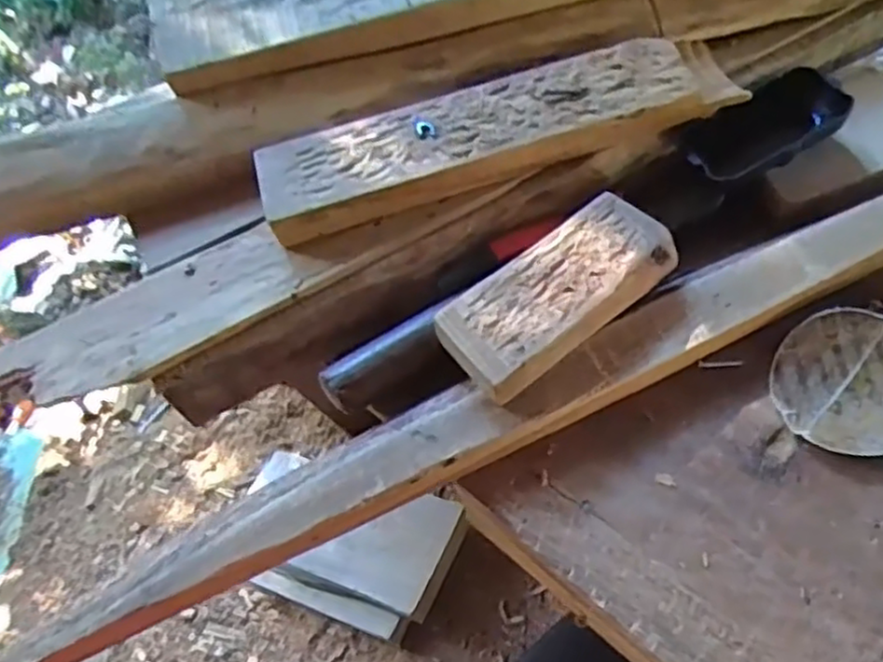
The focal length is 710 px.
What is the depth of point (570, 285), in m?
0.395
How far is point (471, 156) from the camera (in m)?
0.430
